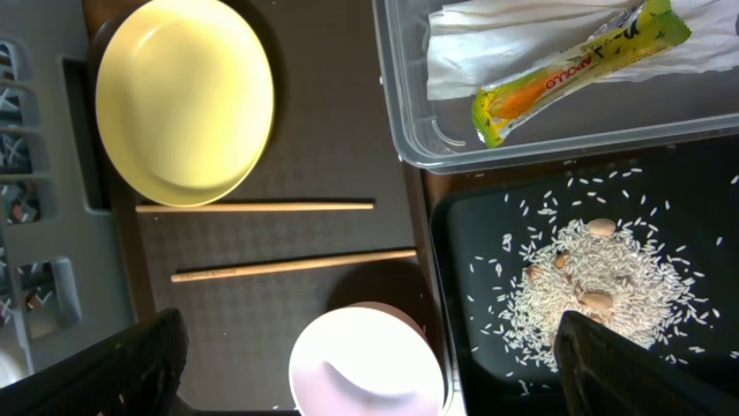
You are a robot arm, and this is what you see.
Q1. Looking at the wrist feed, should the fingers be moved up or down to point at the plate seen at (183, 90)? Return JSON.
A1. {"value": "up"}

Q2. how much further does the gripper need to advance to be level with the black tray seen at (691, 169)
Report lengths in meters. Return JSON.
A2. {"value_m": 0.177}

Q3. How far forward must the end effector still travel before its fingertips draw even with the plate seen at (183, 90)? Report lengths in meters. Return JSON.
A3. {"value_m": 0.287}

